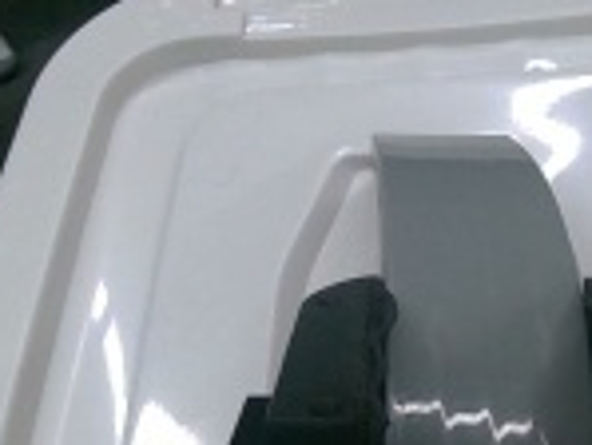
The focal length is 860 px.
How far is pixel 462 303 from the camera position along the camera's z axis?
0.114 metres

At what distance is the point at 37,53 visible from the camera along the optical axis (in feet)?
5.649

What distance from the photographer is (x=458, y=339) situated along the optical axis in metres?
0.109

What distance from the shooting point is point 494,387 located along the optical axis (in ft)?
0.335

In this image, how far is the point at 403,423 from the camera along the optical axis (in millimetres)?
98

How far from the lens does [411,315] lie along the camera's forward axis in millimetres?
113
